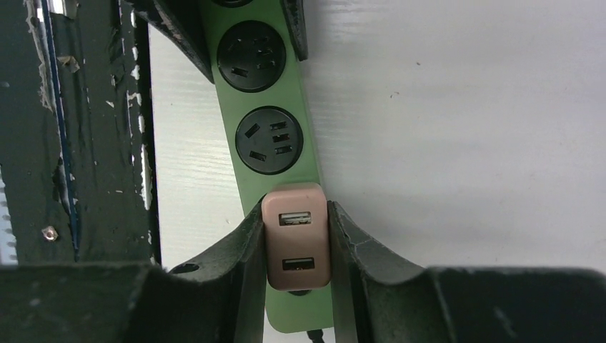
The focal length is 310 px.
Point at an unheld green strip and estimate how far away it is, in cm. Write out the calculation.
Position in the image: (297, 314)
Endpoints: (220, 107), (303, 89)
Size in pixels = √((303 − 220)² + (107 − 89)²) = 85 px
Actual size ≈ 4.6 cm
Distance from the camera = focal length × actual size / size in pixels = 310 × 4.6 / 85 = 16.8 cm
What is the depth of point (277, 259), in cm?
12.1
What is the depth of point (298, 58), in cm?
17.3
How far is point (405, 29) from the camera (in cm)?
18.3
